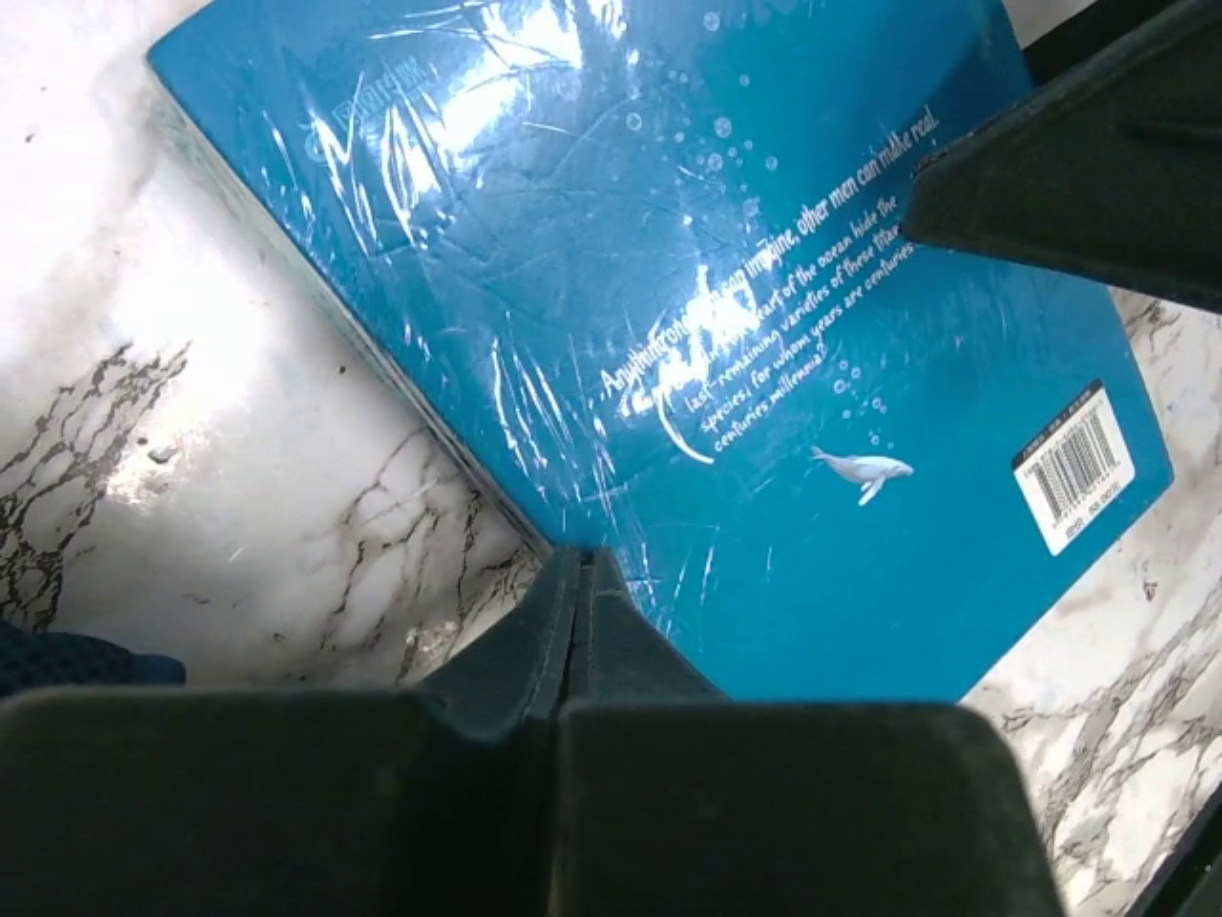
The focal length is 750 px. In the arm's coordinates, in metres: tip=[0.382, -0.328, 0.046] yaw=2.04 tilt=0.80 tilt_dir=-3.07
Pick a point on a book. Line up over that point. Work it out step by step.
Book: at (600, 228)
Spot straight below the gripper: (583, 561)
Error right in the picture: about 0.002 m
Error up in the picture: about 0.064 m
Picture right, in the arm's axes = (cos(yaw), sin(yaw)) = (cos(2.04), sin(2.04)) = (-0.452, 0.892)
Picture up, in the arm's axes = (-sin(yaw), cos(yaw)) = (-0.892, -0.452)
Move = error right * picture right + error up * picture up = 0.002 * (-0.452, 0.892) + 0.064 * (-0.892, -0.452) = (-0.058, -0.027) m
Goal = tip + move = (0.382, -0.328) + (-0.058, -0.027) = (0.324, -0.355) m
Distance to move = sqrt((-0.058)^2 + (-0.027)^2) = 0.064 m
Lined up before the move (within 0.02 m)? 0.064 >= 0.02, so no
